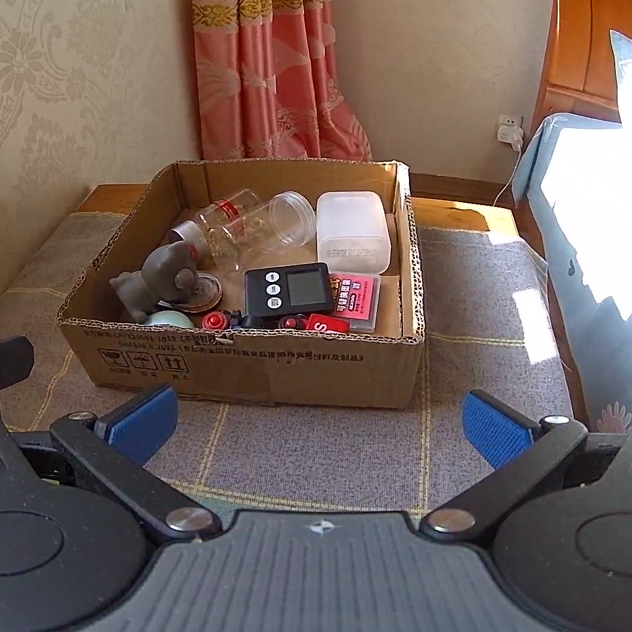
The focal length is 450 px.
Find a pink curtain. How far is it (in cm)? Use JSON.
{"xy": [271, 58], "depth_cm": 86.5}
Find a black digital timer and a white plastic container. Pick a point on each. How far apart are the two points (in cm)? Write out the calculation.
Black digital timer: pixel (289, 291), depth ≈ 35.4 cm
White plastic container: pixel (352, 231), depth ≈ 38.0 cm
Difference across the image ≈ 7.3 cm
Depth difference = 38.0 − 35.4 = 2.6 cm
Straight-line distance = √(difference across the image² + depth difference²) = √(7.3² + 2.6²) = 7.7 cm
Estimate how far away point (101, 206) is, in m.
0.532
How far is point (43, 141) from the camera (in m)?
0.458
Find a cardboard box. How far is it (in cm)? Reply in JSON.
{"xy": [241, 365], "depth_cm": 28.7}
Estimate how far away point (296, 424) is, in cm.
31.0
